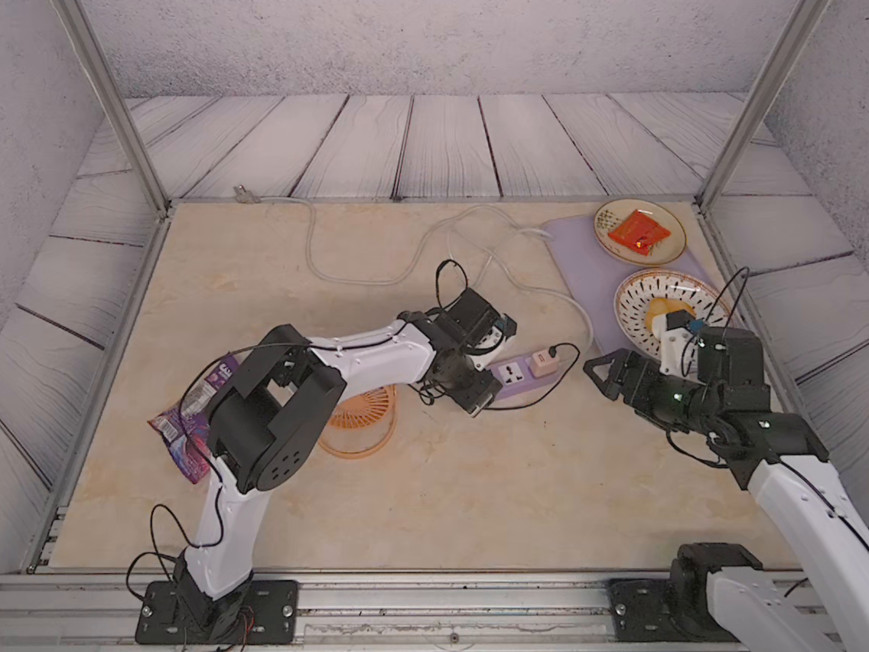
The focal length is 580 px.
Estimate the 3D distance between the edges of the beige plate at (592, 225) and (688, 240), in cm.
18.0
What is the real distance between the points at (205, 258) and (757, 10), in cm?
107.9
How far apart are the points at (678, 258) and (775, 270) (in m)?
0.16
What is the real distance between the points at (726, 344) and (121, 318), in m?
1.01
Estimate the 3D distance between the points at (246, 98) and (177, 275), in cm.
36.5
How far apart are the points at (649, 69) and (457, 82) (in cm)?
34.5
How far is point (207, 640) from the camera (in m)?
0.66
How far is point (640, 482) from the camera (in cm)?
85.7
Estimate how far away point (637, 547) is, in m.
0.80
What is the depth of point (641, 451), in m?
0.89
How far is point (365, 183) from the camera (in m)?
1.24
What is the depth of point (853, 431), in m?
0.88
